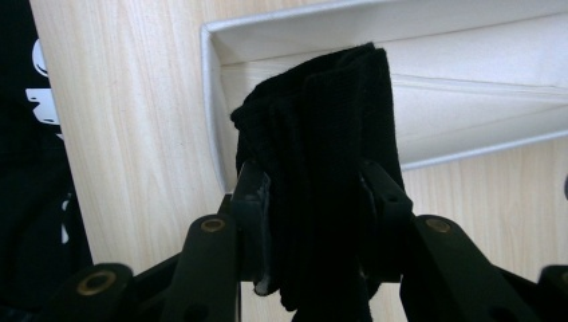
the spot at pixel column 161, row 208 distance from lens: 26.3 centimeters
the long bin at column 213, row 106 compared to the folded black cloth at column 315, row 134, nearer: the folded black cloth
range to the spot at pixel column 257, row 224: 7.6 centimeters
